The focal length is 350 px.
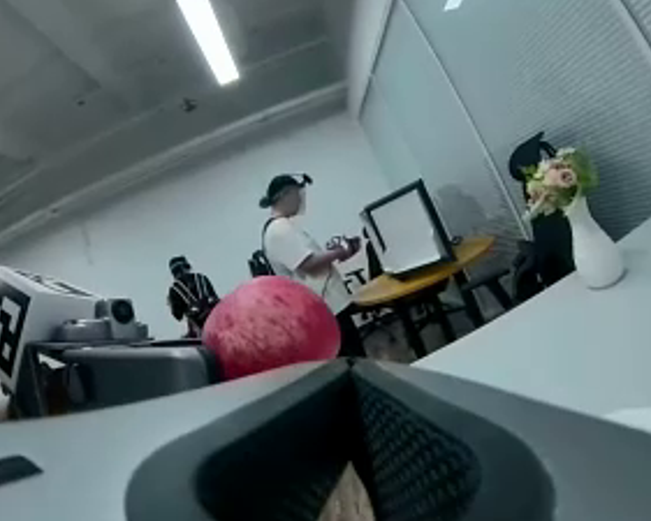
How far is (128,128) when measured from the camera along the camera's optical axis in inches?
154.20

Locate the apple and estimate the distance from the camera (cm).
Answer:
(269, 329), 17.0 cm

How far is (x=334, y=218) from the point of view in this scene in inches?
159.14

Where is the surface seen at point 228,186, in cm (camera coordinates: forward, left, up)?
(412.0, 118.9, 87.1)

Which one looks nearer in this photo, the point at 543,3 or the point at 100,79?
the point at 543,3

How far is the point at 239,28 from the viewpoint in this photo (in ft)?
10.715

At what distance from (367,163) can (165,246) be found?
264.3 cm

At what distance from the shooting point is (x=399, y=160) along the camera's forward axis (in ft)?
10.628

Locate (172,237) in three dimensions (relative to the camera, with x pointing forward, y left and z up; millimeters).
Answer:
(4125, 1854, 241)

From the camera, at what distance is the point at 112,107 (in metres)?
3.776

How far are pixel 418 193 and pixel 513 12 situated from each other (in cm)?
96.8

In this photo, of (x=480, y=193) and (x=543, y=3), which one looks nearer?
(x=543, y=3)

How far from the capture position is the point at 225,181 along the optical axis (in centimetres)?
412.6

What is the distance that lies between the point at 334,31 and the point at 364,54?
841 millimetres

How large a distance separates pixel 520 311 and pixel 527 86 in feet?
3.400

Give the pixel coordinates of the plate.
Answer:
(649,427)

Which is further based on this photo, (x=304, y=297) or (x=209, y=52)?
(x=209, y=52)

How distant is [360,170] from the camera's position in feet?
13.280

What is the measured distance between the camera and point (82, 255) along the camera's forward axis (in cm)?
416.4
